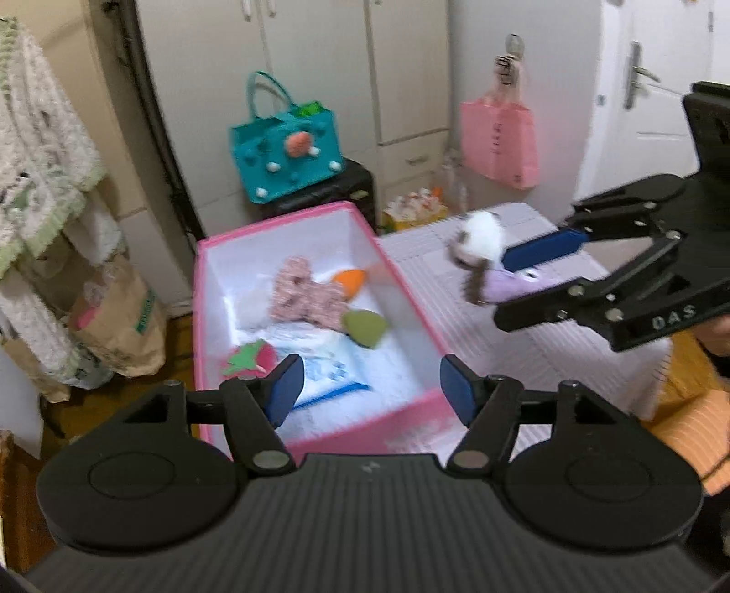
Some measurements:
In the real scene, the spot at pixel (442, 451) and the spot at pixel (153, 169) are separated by 126.0 cm, point to point.
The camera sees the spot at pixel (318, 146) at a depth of 89.0 cm.
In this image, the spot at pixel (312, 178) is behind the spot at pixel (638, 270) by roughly 83.1 cm.
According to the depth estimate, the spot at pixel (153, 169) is 102.1 cm from the camera.
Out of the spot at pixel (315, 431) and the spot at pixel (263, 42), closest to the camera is the spot at pixel (315, 431).
